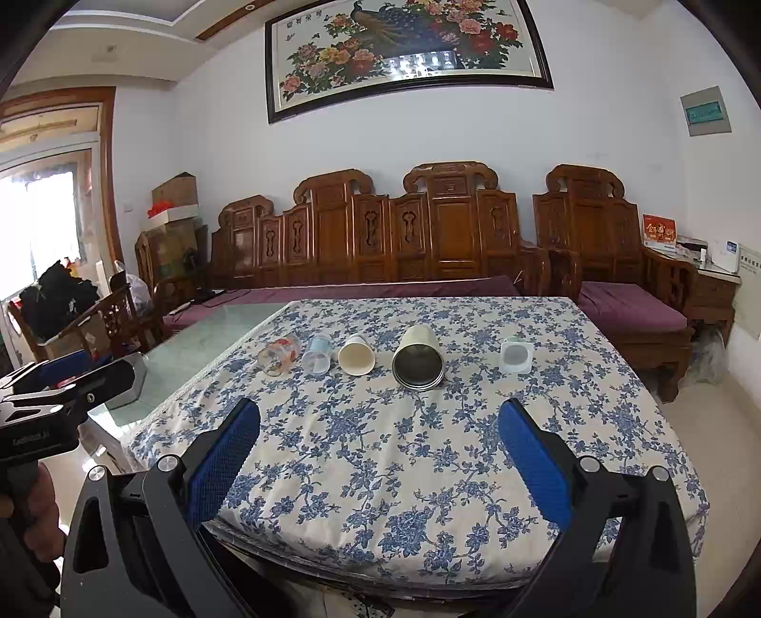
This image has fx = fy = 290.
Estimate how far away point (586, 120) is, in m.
1.074
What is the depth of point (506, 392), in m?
0.460
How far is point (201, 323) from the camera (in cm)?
100.1
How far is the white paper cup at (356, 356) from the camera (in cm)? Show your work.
Actual size ≈ 7.4 cm
Edges: (344, 344), (370, 370)
Size in pixels = sqrt((370 - 344)^2 + (370 - 344)^2) = 37 px
Distance = focal length * actual size / size in pixels = 290 * 7.4 / 37 = 58.0 cm
